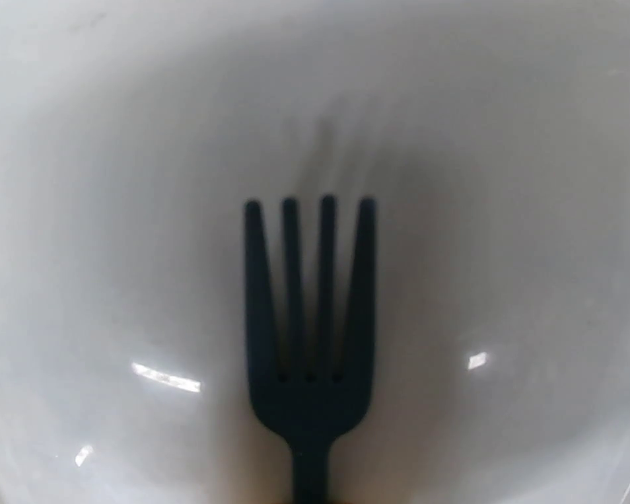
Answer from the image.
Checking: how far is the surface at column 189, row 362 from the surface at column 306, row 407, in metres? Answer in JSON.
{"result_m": 0.023}
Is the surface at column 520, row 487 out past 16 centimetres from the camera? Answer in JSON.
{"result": false}
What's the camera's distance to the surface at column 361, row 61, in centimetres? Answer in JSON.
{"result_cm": 6.5}
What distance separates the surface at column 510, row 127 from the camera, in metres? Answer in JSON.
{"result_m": 0.067}
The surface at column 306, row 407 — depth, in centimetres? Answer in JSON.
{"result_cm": 7.3}
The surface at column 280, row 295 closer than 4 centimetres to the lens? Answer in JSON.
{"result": false}
